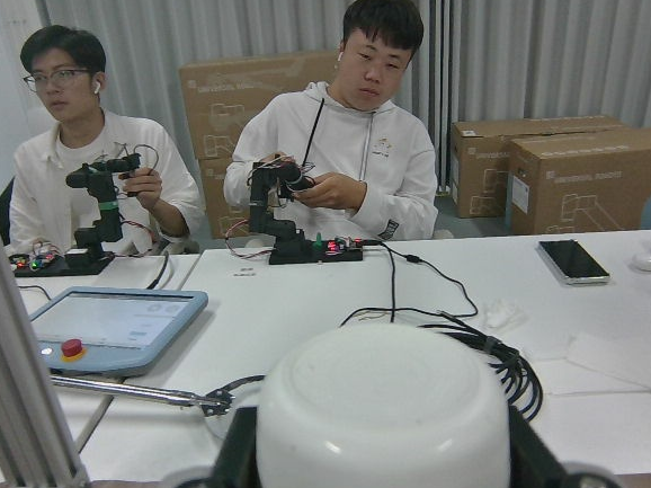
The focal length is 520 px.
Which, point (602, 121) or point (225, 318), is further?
point (602, 121)

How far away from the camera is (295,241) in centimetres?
109.5

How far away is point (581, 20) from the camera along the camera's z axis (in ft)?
9.81

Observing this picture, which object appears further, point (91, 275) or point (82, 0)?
point (82, 0)

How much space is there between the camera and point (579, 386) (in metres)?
0.70

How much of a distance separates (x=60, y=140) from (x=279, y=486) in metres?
1.56

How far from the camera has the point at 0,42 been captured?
308.0 centimetres

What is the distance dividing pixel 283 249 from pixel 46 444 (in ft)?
2.22

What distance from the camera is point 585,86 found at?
3.13 meters

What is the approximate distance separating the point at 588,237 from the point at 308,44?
235.7 centimetres

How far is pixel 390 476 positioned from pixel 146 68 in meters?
3.41

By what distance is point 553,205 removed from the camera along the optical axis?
2528mm

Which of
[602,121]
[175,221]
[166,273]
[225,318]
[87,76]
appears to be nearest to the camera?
[225,318]

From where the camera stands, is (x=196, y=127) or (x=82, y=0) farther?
(x=82, y=0)

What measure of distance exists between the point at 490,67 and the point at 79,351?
2928mm

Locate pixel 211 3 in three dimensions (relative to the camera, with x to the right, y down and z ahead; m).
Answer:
(-0.648, -1.362, 2.981)

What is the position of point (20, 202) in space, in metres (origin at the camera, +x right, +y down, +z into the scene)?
(-0.844, -0.116, 1.467)

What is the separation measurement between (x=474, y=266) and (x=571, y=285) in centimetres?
17.8

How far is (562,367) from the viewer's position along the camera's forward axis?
73.6cm

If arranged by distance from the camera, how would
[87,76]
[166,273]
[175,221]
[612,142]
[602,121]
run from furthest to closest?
[602,121], [612,142], [175,221], [87,76], [166,273]

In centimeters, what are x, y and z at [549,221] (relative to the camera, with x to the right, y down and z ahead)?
(110.3, -11.1, 256.1)

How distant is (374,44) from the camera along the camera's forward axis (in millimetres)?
1254

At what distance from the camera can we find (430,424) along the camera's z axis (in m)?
0.11
